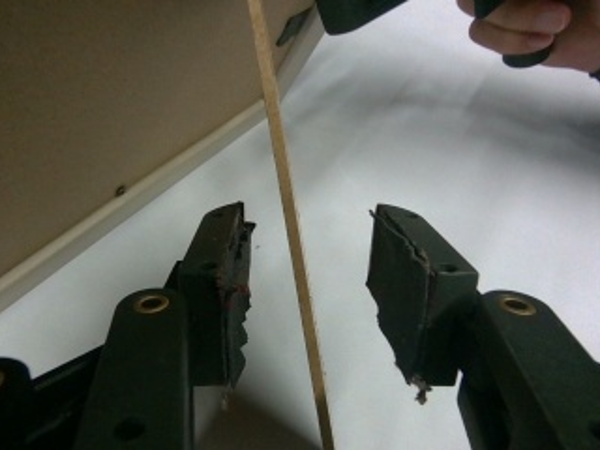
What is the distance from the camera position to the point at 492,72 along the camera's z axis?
13.04 inches

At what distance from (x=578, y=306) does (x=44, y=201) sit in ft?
0.804

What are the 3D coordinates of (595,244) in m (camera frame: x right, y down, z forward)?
(0.164, 0.011, 0.238)

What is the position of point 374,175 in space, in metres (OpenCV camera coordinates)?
(0.043, -0.029, 0.241)

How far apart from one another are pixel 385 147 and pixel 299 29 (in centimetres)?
8.9

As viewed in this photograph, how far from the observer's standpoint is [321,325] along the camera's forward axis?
0.179 metres

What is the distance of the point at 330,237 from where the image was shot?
208mm

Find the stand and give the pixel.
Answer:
[287, 214]

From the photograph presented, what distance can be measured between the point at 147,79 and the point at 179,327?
10.7 centimetres

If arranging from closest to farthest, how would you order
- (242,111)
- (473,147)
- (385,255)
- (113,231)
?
1. (385,255)
2. (113,231)
3. (242,111)
4. (473,147)

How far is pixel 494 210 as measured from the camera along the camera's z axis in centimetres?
24.0

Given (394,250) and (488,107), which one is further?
(488,107)

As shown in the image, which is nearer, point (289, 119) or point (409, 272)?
point (409, 272)

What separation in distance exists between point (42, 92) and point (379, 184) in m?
0.176

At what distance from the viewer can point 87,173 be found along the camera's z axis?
14.9cm

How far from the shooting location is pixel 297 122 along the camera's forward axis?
0.841 ft

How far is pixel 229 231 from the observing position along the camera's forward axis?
3.47 inches

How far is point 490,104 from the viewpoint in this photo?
0.304 meters
